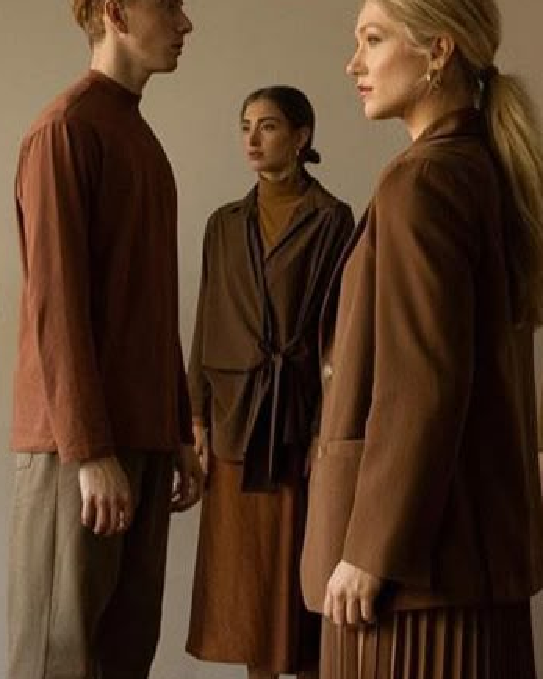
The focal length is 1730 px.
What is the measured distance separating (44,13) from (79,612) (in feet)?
7.87

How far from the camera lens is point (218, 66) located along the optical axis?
4829 millimetres

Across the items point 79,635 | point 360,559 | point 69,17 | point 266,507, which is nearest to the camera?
point 360,559

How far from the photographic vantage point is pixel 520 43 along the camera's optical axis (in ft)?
15.7

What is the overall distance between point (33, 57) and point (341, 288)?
9.30ft

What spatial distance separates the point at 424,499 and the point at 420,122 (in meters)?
0.48

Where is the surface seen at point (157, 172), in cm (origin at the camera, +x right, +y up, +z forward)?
(-19, 28, 298)

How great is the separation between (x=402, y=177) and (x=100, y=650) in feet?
4.27

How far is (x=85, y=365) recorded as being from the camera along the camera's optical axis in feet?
9.05

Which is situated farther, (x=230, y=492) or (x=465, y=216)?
(x=230, y=492)

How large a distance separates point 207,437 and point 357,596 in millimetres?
2023

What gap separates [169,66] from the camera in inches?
119

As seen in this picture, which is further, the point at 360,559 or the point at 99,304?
the point at 99,304

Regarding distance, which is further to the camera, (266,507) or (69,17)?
(69,17)

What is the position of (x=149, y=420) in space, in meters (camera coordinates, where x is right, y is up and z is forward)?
(-0.20, -0.13, 2.89)

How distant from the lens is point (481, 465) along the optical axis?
6.72 ft

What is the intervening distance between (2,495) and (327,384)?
270 centimetres

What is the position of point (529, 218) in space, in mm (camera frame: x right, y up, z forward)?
(311, 145, 2098)

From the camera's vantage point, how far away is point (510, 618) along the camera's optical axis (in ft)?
6.93

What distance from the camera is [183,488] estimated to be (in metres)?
3.21

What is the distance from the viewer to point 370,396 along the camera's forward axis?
2060mm

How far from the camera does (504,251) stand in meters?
2.09

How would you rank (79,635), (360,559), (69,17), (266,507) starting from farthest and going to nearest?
(69,17), (266,507), (79,635), (360,559)
